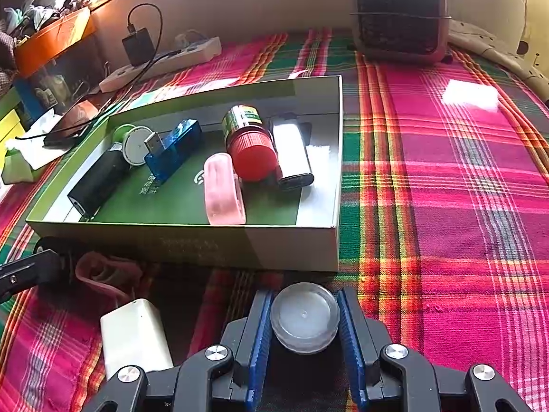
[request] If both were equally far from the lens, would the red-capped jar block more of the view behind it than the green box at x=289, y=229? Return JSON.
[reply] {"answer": "no"}
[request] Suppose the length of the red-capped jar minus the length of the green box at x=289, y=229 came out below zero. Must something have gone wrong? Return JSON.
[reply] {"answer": "no"}
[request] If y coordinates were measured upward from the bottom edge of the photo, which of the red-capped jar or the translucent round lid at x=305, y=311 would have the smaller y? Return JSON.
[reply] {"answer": "the translucent round lid"}
